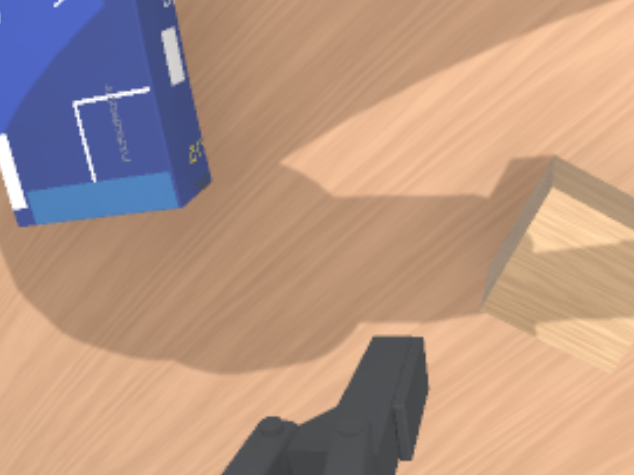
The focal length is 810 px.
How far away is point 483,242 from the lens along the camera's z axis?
9.79 inches

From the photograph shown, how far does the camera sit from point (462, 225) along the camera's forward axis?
0.249 meters

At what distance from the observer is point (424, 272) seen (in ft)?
0.849

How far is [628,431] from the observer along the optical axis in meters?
0.262

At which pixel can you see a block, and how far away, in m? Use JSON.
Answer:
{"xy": [583, 265], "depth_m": 0.212}

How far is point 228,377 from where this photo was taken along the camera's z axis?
0.299m

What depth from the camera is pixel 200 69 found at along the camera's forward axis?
0.831 feet
